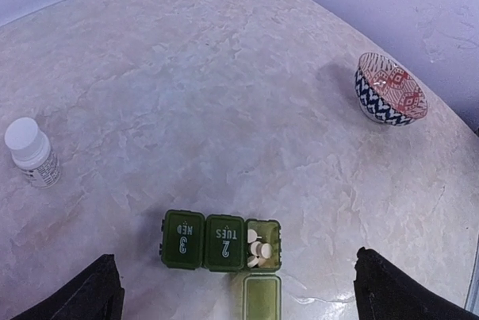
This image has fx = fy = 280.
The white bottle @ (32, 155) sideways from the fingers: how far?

The lateral shift required before the jaws line up with the white bottle @ (32, 155) is 145 millimetres to the left.

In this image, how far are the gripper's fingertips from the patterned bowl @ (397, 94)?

From the end effector fingertips to the patterned bowl @ (397, 94) it is 378 millimetres.

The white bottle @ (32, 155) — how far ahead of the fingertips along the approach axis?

The forward distance from the fingertips along the gripper's pointing direction to the white bottle @ (32, 155) is 79 millimetres.

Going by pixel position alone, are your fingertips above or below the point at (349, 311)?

The fingertips appear above the point at (349, 311) in the 2D image.

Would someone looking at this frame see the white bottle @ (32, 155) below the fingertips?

No.

